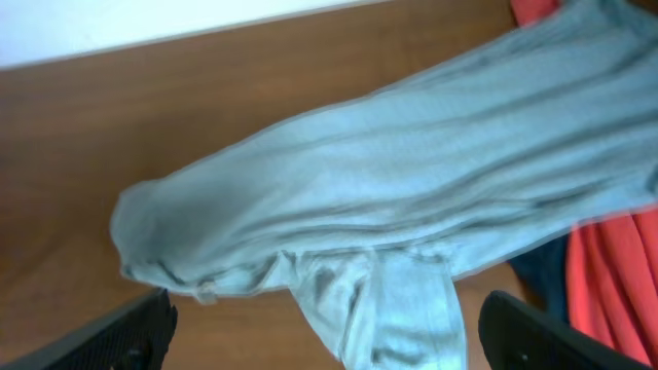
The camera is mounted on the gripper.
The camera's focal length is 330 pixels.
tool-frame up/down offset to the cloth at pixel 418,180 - down: 7.8 centimetres
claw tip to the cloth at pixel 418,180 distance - 29.5 centimetres
